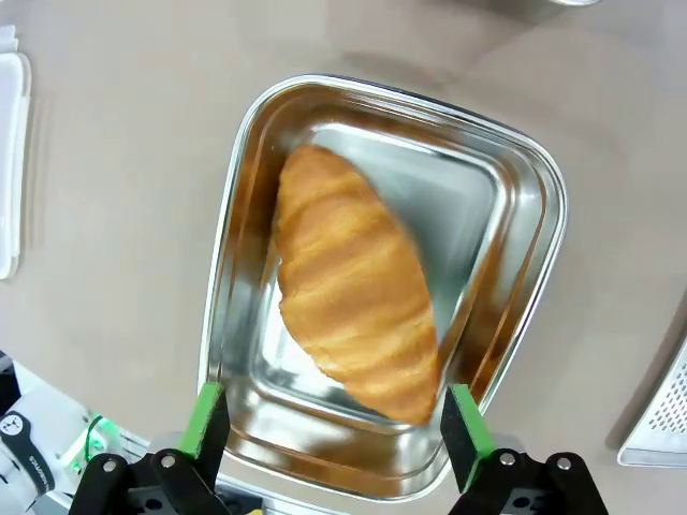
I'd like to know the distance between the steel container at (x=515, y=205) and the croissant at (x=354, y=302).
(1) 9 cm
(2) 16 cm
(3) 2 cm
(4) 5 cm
(1)
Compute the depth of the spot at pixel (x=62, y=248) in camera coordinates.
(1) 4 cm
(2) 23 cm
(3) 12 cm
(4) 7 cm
(2)
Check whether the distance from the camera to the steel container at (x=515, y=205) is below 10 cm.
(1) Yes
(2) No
(2)
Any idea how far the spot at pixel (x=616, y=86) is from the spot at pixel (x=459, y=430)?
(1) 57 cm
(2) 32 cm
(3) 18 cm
(3)
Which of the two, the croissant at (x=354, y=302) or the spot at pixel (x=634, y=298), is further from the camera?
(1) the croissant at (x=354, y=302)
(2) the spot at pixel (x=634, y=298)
(2)
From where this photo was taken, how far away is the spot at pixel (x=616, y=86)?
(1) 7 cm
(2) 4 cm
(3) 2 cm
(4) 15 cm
(4)
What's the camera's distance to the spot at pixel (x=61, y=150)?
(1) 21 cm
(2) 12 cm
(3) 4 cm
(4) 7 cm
(1)
